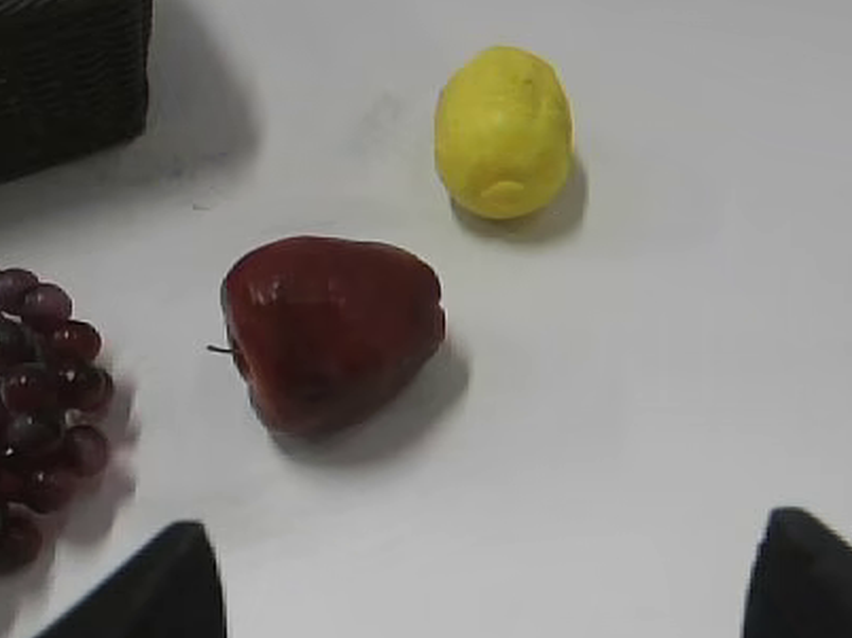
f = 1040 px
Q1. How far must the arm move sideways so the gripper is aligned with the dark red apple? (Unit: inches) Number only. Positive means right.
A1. -2.0

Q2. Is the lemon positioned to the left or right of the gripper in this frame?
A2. right

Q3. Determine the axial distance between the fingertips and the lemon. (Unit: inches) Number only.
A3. 13.1

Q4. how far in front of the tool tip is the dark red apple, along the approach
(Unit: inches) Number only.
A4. 9.2

